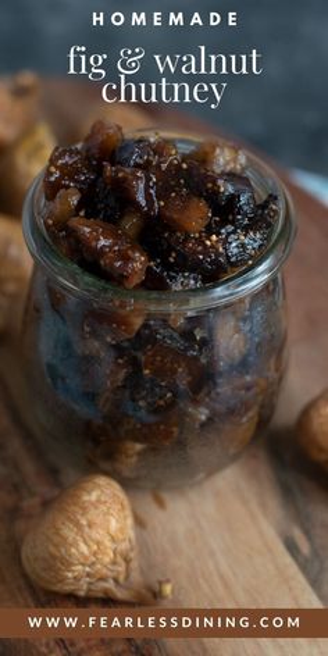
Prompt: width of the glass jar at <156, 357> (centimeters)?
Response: ~7.0 centimeters

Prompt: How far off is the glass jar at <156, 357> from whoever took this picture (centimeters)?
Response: ~40.5 centimeters

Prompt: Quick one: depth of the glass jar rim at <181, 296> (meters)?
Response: ~0.397 meters

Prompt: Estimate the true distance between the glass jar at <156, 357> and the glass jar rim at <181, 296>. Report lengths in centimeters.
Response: ~1.9 centimeters

